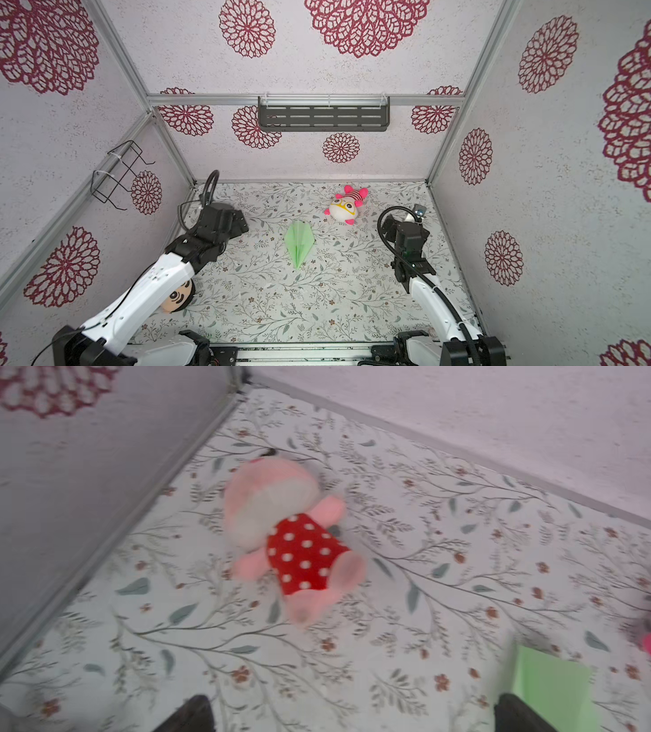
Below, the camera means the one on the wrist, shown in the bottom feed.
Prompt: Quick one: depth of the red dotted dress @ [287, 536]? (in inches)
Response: Approx. 11.9 in.

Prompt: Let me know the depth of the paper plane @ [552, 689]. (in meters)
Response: Approx. 0.324 m.

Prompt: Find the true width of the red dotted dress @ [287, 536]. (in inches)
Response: Approx. 2.9 in.

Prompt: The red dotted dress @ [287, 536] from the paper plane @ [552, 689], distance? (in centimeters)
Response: Approx. 32.4 cm.

